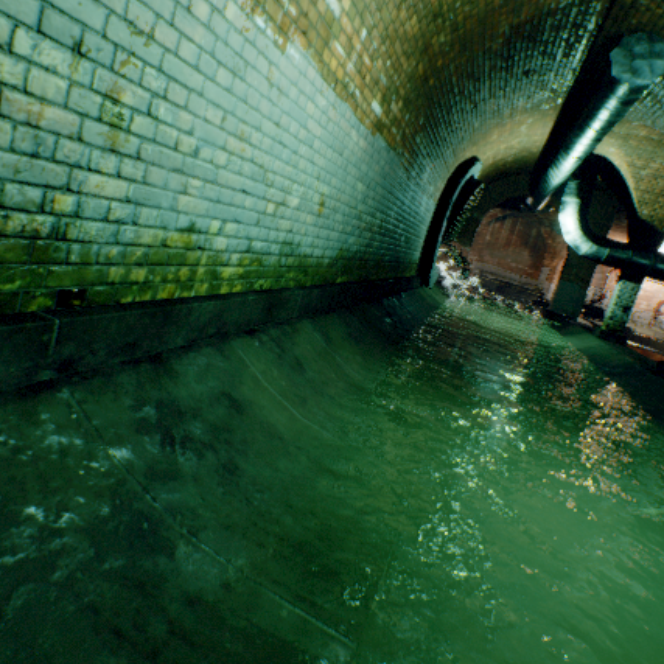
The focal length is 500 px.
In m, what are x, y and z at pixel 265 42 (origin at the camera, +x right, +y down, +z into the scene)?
(-0.36, -1.56, 2.54)

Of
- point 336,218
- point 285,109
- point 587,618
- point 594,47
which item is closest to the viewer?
point 587,618

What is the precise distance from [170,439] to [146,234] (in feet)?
3.03

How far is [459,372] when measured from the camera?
633 cm

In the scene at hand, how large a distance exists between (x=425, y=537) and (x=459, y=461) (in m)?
1.14

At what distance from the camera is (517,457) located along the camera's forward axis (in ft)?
13.1

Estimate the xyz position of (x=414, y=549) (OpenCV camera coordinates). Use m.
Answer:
(0.38, 0.99, 2.42)

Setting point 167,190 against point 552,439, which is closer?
point 167,190

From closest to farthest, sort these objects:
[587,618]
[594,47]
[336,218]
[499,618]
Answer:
[499,618] < [587,618] < [336,218] < [594,47]

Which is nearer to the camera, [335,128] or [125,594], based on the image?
[125,594]

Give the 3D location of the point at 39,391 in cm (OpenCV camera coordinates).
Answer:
(-103, 20, 179)

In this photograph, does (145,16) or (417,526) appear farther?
(417,526)

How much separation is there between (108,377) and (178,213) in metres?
0.86

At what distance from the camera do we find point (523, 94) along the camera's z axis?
8.66m

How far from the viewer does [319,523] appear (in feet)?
7.02

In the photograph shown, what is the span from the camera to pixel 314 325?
4.34 m

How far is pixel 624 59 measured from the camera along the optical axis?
5.58 metres

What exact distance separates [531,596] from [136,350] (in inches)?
82.7

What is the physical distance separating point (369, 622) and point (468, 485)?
1524mm

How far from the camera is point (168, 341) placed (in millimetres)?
2565

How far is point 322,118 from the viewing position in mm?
3582

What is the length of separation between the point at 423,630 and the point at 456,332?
7132 millimetres

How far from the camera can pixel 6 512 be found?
1.44m
